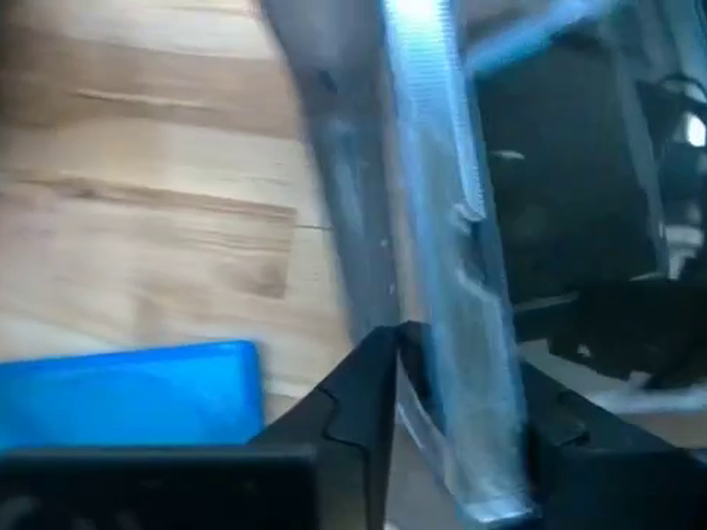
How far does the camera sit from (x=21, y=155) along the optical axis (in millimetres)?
251

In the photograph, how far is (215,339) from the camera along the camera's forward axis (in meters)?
0.236

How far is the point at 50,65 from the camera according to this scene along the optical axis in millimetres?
249

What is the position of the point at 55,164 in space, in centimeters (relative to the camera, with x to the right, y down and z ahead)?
(-14.8, -5.0, 24.8)

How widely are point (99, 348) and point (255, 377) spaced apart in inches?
3.23

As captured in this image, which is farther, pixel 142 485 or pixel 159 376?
pixel 159 376

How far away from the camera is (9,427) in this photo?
0.789 ft

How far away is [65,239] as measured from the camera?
0.247 m

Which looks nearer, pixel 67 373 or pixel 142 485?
pixel 142 485

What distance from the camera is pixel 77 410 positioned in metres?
0.236

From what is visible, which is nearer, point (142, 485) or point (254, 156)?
point (142, 485)

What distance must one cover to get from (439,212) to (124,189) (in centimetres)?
21.8

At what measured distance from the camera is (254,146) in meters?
0.234

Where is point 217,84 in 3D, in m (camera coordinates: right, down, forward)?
(-0.066, -0.087, 0.237)

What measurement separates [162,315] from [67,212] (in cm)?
7.1

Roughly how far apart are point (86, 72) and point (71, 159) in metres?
0.044

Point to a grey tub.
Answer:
(420,221)

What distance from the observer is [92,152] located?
24.5 cm
